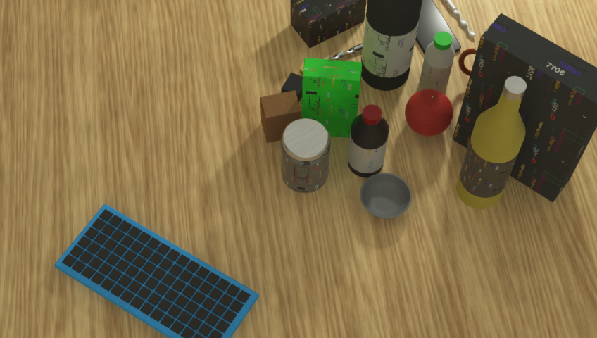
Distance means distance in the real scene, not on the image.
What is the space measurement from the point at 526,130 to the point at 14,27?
0.94 meters

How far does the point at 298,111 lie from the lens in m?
1.58

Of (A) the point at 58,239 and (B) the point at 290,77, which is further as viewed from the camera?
(B) the point at 290,77

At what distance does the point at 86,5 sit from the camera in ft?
5.87

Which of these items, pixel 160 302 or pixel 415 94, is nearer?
pixel 160 302

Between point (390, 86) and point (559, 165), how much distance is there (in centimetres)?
33.9

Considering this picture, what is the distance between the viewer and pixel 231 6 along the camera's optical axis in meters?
1.79

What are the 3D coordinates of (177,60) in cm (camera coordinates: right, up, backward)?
(-21.9, 19.5, -172.5)

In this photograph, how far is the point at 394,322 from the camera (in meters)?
1.48

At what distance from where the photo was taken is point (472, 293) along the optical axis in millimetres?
1503

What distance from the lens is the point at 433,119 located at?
159.0cm

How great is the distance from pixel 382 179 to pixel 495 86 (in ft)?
0.82

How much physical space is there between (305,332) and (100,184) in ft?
1.41

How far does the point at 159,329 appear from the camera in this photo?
145.5 centimetres

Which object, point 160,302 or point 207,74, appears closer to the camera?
point 160,302

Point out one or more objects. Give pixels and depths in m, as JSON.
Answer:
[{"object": "box", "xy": [544, 103], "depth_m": 1.414}, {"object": "bottle", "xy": [367, 142], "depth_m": 1.513}]

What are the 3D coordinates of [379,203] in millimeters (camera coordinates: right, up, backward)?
(134, -56, -1577)

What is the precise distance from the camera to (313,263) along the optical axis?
5.007 feet
